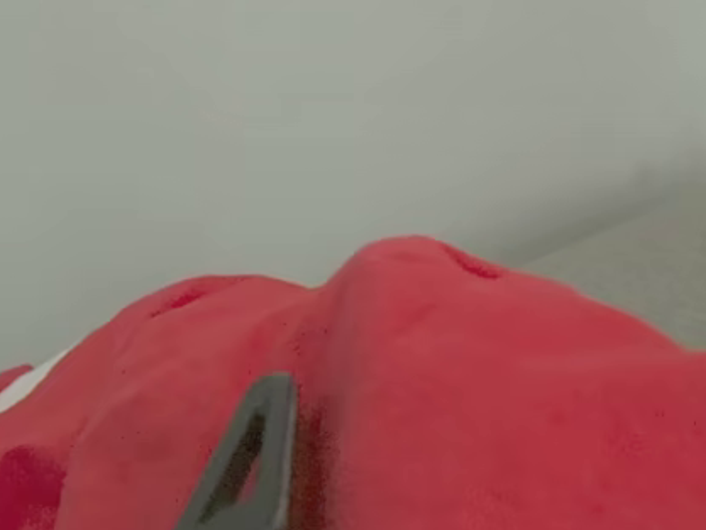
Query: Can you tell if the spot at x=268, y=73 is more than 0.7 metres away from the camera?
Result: No.
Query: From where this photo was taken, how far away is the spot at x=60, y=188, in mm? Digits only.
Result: 355
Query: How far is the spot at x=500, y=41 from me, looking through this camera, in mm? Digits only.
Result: 509
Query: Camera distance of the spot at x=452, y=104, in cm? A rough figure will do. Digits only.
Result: 51
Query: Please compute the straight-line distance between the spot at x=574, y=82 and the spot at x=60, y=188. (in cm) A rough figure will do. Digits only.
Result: 37
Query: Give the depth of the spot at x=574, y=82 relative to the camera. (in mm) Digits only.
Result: 576
